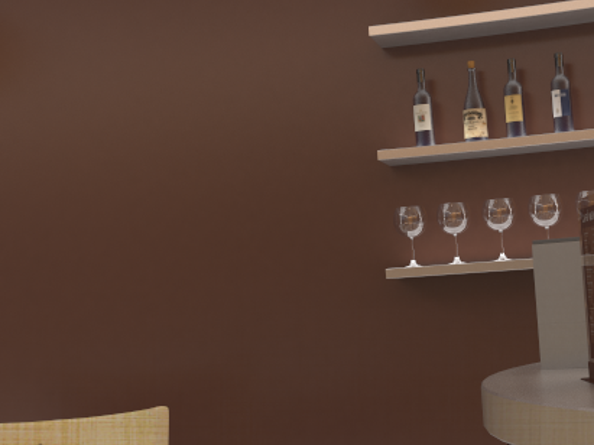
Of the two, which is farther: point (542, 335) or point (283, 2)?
point (283, 2)

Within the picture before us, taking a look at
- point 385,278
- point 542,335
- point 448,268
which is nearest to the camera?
point 542,335

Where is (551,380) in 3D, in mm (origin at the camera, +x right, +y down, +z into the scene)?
(589, 367, 2969)

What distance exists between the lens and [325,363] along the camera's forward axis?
4814mm

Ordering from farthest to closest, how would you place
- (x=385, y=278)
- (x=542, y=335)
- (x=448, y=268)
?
(x=385, y=278)
(x=448, y=268)
(x=542, y=335)

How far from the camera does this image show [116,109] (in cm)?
495

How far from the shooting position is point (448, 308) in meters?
4.72

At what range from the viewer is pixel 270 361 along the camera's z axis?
4.85 m

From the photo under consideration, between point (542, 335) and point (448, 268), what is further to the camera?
point (448, 268)

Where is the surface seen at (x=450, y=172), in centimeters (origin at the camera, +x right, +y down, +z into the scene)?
(57, -18, 474)

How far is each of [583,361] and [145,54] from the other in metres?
2.34

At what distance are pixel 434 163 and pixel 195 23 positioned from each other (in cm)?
107

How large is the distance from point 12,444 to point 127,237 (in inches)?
42.5

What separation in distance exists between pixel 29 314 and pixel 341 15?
1.65m

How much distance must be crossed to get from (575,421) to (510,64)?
243cm

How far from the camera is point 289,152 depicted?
16.0 feet

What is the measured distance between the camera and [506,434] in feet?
8.71

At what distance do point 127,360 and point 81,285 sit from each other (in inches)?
13.4

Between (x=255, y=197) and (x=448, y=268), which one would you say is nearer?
(x=448, y=268)

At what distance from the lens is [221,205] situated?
4.90 m

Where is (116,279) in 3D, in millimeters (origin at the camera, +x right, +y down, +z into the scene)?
(-694, 219, 4911)

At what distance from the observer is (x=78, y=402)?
4890 mm

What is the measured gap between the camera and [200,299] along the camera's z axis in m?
4.89
